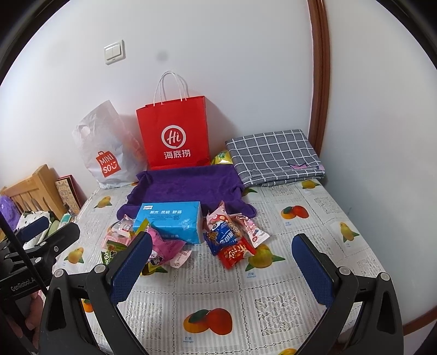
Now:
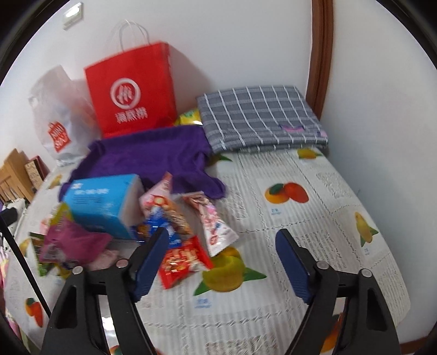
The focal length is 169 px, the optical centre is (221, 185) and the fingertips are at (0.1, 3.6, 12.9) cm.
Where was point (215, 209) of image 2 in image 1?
[253, 222]
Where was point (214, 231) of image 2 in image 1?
[254, 234]
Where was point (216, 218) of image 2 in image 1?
[254, 227]
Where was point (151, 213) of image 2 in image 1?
[216, 225]
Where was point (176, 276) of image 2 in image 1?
[234, 260]
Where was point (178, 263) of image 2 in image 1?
[236, 252]
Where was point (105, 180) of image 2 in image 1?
[173, 204]
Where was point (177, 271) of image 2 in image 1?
[235, 257]
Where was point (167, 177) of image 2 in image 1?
[223, 203]
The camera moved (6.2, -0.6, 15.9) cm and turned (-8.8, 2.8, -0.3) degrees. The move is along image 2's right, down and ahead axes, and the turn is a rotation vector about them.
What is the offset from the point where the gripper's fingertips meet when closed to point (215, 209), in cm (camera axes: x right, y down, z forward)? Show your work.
Same point in image 1: (253, 222)
Lens distortion: small
Without the rotation = (253, 222) rotated by (8.8, -2.8, 0.3) degrees = (244, 195)
Parallax in x = 244 - 215 = 29 px
Pixels from centre = 244 - 221 = 23 px
Depth = (focal length * move right - pixels from centre * move ahead) / parallax = (169 * 6.2 - 23 * 15.9) / 29 = (1047.8 - 365.7) / 29 = 682.1 / 29 = 23.5 cm
Right of the camera = (x - centre x) * depth / focal length = (215 - 221) * 23.5 / 169 = -0.8 cm
Down from the camera = (y - centre y) * depth / focal length = (209 - 185) * 23.5 / 169 = 3.3 cm
Offset = (right, down, depth) - fingertips = (-0.8, 3.3, 23.5) - (0.1, 3.6, 12.9) = (-0.9, -0.3, 10.6) cm
Is that point where the fingertips would close? no
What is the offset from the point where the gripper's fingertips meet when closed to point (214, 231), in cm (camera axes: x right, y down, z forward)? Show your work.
Same point in image 1: (254, 234)
Lens distortion: too large to triangulate
Depth by eye ≈ 20.1 cm
Right of the camera = (x - centre x) * depth / focal length = (214 - 221) * 20.1 / 169 = -0.8 cm
Down from the camera = (y - centre y) * depth / focal length = (231 - 185) * 20.1 / 169 = 5.5 cm
Offset = (right, down, depth) - fingertips = (-0.8, 5.5, 20.1) - (0.1, 3.6, 12.9) = (-0.9, 1.9, 7.2) cm
Is that point where the fingertips would close? no
